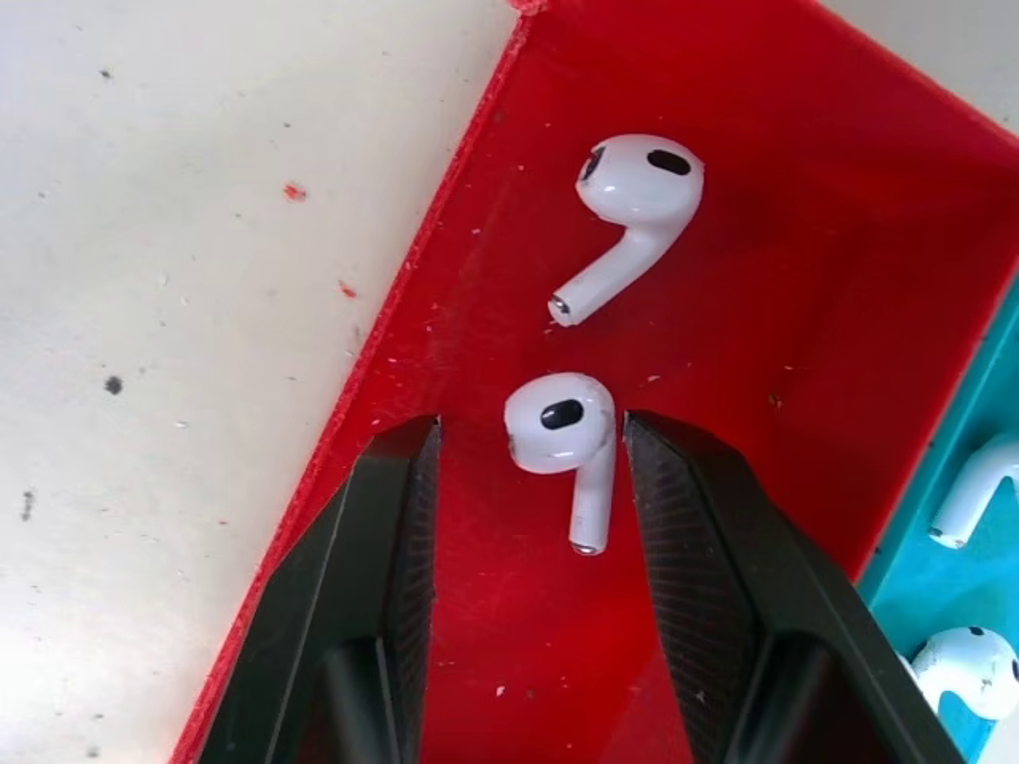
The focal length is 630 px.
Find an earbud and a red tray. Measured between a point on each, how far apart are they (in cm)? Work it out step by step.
Earbud: at (561, 417), depth: about 10.6 cm
Red tray: at (812, 319), depth: about 12.2 cm
Difference in the image plane: about 5.4 cm
Depth difference = 12.2 - 10.6 = 1.6 cm
Total distance = sqrt(difference in the image plane^2 + depth difference^2) = sqrt(5.4^2 + 1.6^2) = 5.6 cm
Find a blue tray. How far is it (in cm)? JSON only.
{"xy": [921, 588], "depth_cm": 13.6}
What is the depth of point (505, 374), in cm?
11.5
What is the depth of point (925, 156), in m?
0.100
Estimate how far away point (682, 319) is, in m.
0.118
